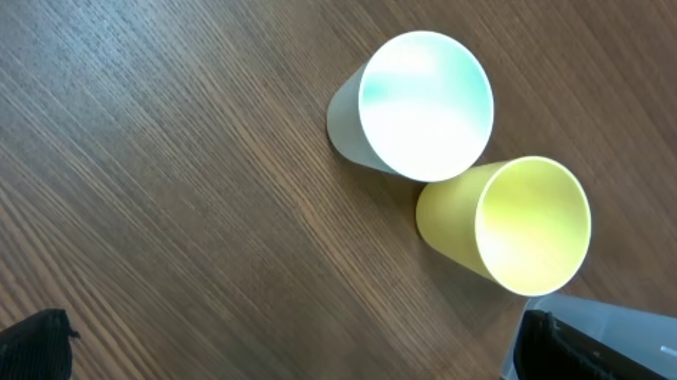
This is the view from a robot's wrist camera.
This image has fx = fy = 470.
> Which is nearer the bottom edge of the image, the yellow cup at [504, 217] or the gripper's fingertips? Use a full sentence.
The gripper's fingertips are closer to the bottom edge than the yellow cup at [504, 217].
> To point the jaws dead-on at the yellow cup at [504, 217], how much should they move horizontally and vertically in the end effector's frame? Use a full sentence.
The alignment correction needed for the yellow cup at [504, 217] in gripper coordinates is 13.9 cm right and 9.4 cm down.
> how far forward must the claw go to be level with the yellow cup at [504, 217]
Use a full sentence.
Counting only the direction the gripper points, the yellow cup at [504, 217] is ahead of the jaw tips by 19.4 cm.
